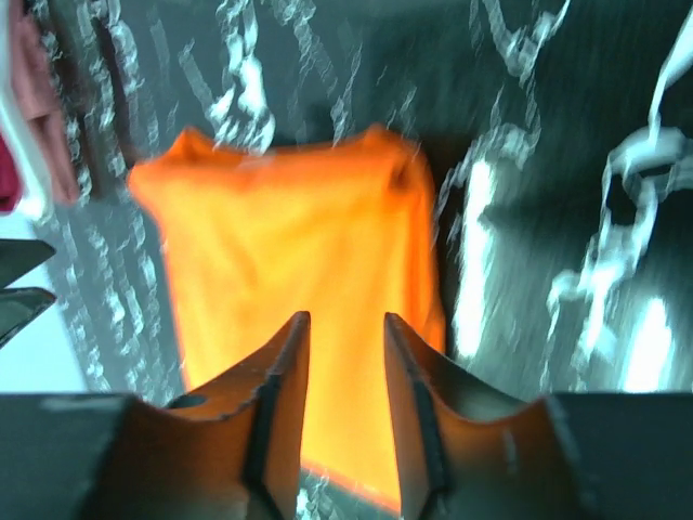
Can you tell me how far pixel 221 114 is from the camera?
25.9cm

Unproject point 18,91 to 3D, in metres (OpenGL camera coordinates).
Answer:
(-0.305, 0.159, -0.385)

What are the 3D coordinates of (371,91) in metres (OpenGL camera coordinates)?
(0.009, 0.077, -0.189)

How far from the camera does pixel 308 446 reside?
251 millimetres

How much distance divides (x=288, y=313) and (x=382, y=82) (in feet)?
0.409

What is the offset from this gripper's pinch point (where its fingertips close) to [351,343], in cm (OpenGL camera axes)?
(0.2, -2.0, -6.4)

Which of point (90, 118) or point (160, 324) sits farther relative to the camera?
point (160, 324)

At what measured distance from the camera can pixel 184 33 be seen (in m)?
0.256

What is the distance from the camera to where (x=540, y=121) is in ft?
0.495

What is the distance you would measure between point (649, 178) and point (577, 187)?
0.84 inches

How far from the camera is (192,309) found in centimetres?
29.0

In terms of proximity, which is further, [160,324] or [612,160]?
[160,324]

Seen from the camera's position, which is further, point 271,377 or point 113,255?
point 113,255

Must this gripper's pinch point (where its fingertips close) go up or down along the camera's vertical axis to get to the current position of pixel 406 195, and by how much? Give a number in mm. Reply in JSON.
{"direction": "up", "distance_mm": 47}

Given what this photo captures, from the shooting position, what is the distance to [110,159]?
37.4 centimetres

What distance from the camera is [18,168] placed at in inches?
16.09

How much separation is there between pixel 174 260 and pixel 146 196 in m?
0.046

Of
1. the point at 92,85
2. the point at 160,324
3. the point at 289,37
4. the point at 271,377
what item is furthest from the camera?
the point at 160,324

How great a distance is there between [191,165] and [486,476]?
0.802 feet

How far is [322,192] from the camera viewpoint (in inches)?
6.90

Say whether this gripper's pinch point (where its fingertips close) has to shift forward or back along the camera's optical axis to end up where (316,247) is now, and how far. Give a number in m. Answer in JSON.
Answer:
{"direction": "forward", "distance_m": 0.054}

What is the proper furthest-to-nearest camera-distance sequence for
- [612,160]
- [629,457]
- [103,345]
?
[103,345], [612,160], [629,457]

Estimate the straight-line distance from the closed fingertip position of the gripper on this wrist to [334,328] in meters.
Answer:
0.067

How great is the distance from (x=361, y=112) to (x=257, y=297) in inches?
4.53

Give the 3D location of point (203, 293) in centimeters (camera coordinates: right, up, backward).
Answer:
(-9.6, -1.8, -27.4)

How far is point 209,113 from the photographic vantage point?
0.873ft

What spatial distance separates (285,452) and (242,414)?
29 mm
